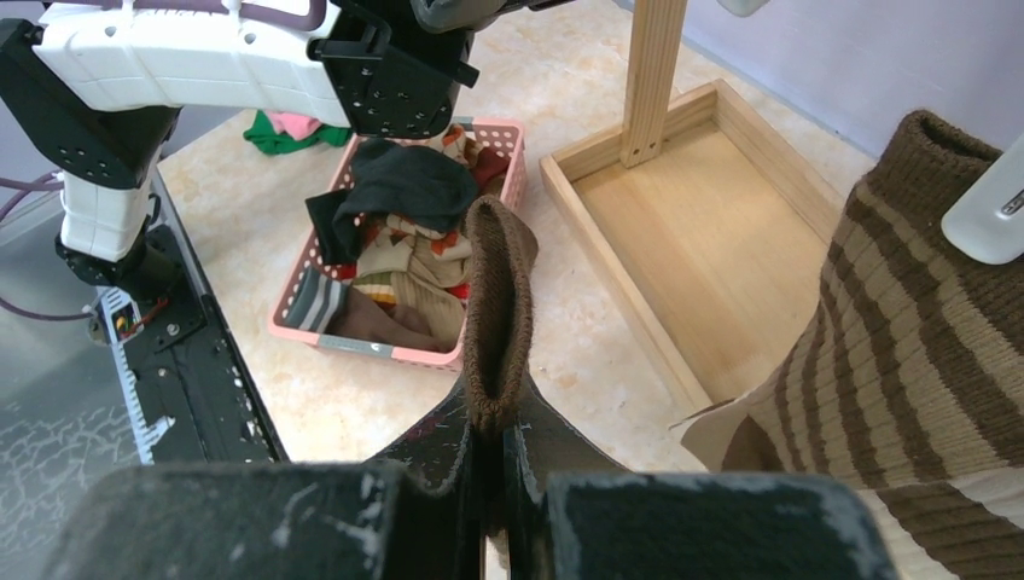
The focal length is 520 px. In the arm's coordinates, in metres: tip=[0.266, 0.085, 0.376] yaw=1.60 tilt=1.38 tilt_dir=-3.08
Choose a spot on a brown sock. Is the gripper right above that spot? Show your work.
Brown sock: pixel (499, 313)
Where the gripper would land: (498, 365)
Gap right in the picture ≈ 0.007 m
Gap up in the picture ≈ -0.003 m
Picture right, in the arm's axes = (cos(yaw), sin(yaw)) = (cos(1.60), sin(1.60)) = (-0.029, 1.000)
Picture up, in the arm's axes = (-sin(yaw), cos(yaw)) = (-1.000, -0.029)
Move = gap right * picture right + gap up * picture up = 0.007 * (-0.029, 1.000) + (-0.003) * (-1.000, -0.029) = (0.003, 0.007) m
Goal = tip + move = (0.266, 0.085) + (0.003, 0.007) = (0.269, 0.092) m
Distance to move = sqrt(0.003^2 + 0.007^2) = 0.008 m
Lined up (within 0.02 m)? 0.008 < 0.02, so yes
